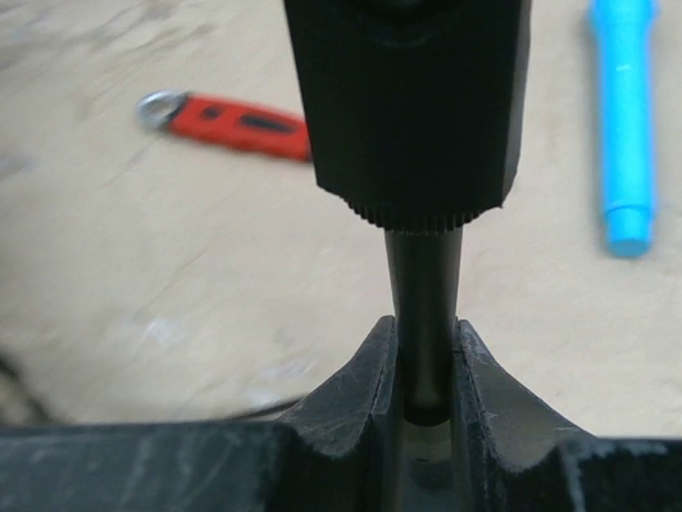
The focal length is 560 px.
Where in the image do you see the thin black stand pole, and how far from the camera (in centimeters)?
(424,276), 9.7 centimeters

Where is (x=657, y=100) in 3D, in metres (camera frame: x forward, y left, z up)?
(0.378, -0.231, 0.115)

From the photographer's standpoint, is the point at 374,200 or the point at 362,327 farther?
the point at 362,327

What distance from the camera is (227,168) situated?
0.387 metres

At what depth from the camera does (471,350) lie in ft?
0.359

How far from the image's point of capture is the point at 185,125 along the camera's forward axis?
0.391 metres

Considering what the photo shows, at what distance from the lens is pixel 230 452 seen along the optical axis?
3.4 centimetres

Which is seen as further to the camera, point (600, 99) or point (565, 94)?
point (565, 94)

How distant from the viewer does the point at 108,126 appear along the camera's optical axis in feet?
1.369

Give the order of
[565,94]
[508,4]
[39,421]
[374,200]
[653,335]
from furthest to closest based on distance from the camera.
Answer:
[565,94], [39,421], [653,335], [374,200], [508,4]

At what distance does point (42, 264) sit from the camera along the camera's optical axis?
36.4 cm

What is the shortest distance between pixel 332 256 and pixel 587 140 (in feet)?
0.636

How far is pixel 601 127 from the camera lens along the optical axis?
348 millimetres

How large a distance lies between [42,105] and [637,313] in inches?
16.83

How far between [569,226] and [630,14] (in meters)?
0.167

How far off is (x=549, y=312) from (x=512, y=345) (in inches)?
1.22

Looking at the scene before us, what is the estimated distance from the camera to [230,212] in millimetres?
368

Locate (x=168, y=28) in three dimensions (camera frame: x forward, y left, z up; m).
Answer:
(0.466, 0.133, 0.179)
